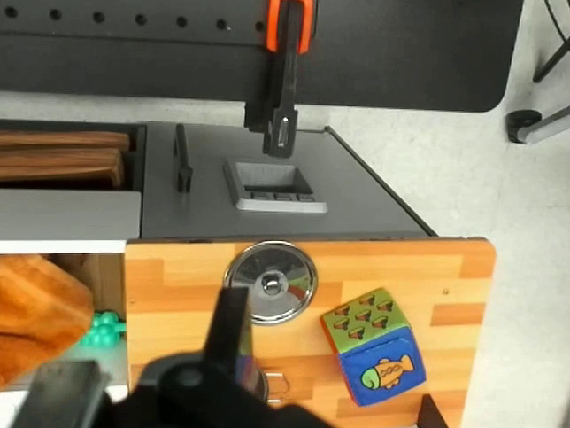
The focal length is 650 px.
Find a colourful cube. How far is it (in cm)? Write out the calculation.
Pixel: (374, 349)
Opposite edges: (355, 299), (395, 396)
Size in pixels = sqrt((395 - 355)^2 + (396 - 299)^2) = 105 px
True size ≈ 11.0 cm
Distance from the camera = focal length * true size / size in pixels = 650 * 11.0 / 105 = 68.1 cm
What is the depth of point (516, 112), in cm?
128.6
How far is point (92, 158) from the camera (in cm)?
89.4
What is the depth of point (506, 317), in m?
1.459
